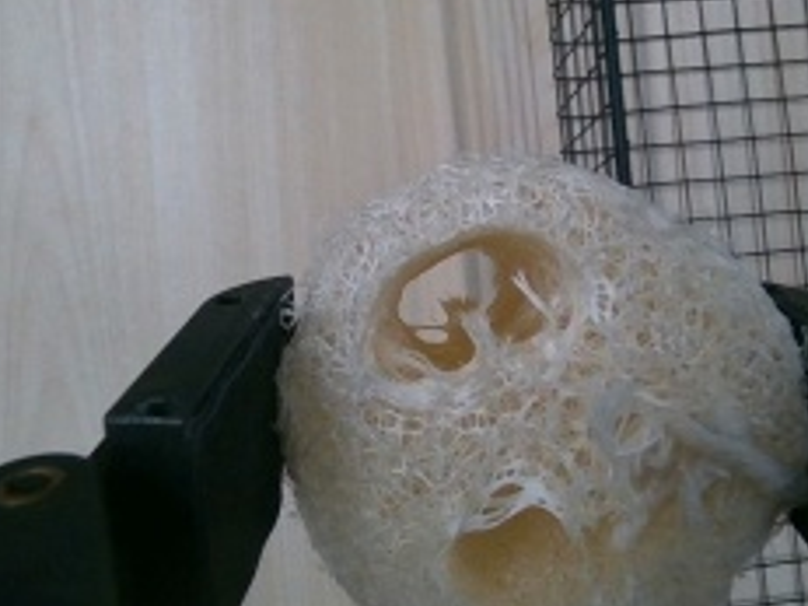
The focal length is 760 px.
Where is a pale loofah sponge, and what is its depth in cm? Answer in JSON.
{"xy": [547, 443], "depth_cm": 7.8}
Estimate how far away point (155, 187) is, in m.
0.252
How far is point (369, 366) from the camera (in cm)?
8.1
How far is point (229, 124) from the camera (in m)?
0.255
